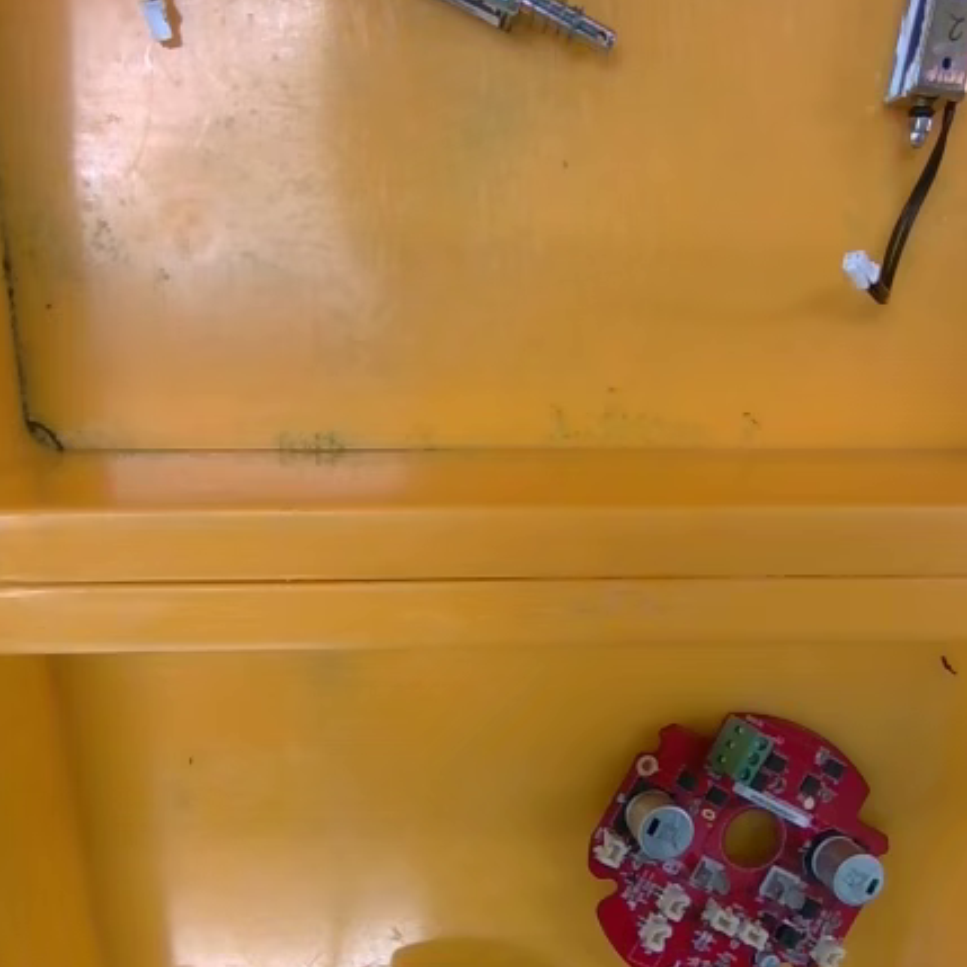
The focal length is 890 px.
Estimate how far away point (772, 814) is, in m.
0.272
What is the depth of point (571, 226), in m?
0.226
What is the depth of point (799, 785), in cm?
26.9
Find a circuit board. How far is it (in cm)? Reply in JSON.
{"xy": [693, 911], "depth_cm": 26.8}
